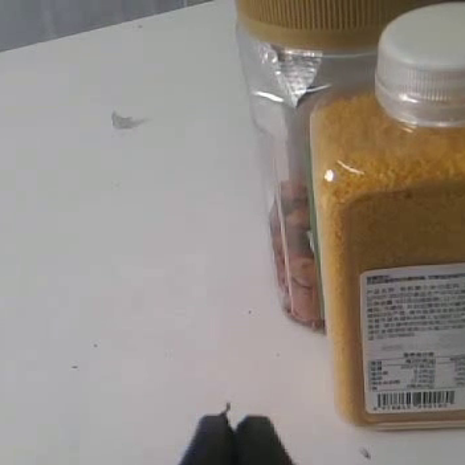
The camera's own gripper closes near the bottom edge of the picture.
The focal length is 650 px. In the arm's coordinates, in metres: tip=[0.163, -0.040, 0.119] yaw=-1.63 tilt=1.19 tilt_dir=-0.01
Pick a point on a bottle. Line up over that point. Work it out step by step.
Bottle: pixel (453, 253)
Going straight down, the gripper lands: below the image
Offset right in the image ≈ 0.064 m
Offset up in the image ≈ 0.088 m
Image right, in the arm's axes = (cos(yaw), sin(yaw)) = (cos(-1.63), sin(-1.63)) = (-0.059, -0.998)
Image up, in the arm's axes = (-sin(yaw), cos(yaw)) = (0.998, -0.059)
Move = offset right * image right + offset up * image up = 0.064 * (-0.059, -0.998) + 0.088 * (0.998, -0.059) = (0.084, -0.069) m
Goal = tip + move = (0.163, -0.040) + (0.084, -0.069) = (0.247, -0.109) m
Length of the move = sqrt(0.084^2 + (-0.069)^2) = 0.109 m
Lined up before moving (within 0.02 m)? 0.109 >= 0.02, so no
